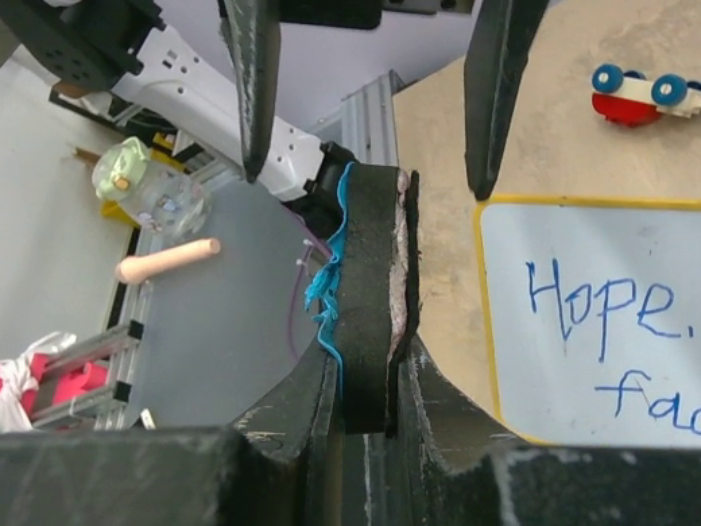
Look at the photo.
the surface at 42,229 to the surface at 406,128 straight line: 235.3cm
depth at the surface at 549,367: 38.7cm
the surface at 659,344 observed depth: 32.3cm
